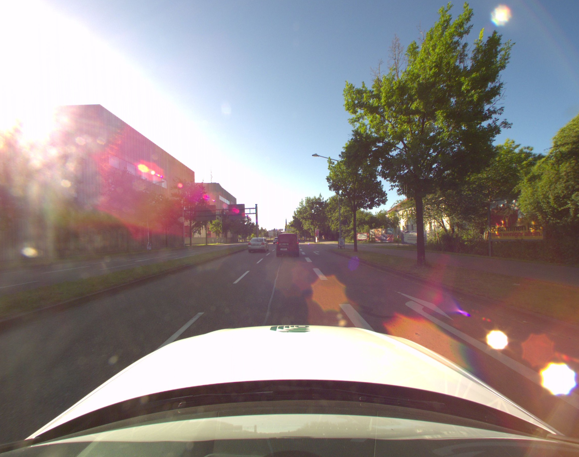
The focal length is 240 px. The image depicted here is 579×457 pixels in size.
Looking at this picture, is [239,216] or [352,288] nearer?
[352,288]

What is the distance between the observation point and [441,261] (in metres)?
12.0

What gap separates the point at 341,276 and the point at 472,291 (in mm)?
4000

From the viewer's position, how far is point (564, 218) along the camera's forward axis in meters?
11.2

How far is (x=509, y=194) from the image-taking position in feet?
45.4

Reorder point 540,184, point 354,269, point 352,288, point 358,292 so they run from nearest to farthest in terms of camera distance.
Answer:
point 358,292 → point 352,288 → point 354,269 → point 540,184

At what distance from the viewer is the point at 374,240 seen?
45.5 metres

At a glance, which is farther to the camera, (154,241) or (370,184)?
(154,241)

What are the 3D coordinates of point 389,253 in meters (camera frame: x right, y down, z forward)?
(7.35, 1.84, 17.60)

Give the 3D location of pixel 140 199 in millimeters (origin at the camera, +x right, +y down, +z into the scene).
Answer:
(-17900, -3399, 28572)

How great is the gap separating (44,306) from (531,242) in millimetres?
20026

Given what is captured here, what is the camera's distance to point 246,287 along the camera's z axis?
725 cm

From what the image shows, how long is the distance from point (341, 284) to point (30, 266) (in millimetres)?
22876

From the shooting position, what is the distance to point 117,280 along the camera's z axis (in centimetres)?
733

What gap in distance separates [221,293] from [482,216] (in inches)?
743

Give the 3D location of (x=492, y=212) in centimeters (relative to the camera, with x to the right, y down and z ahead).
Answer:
(1379, -108, 1638)

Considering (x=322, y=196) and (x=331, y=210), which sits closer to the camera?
(x=322, y=196)

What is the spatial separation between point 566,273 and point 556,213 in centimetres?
615

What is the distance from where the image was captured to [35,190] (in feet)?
59.9

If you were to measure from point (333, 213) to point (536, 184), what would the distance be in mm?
59432

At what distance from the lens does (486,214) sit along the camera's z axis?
17.2m

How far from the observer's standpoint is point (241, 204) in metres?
47.5

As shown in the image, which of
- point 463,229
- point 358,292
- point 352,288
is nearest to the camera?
point 358,292
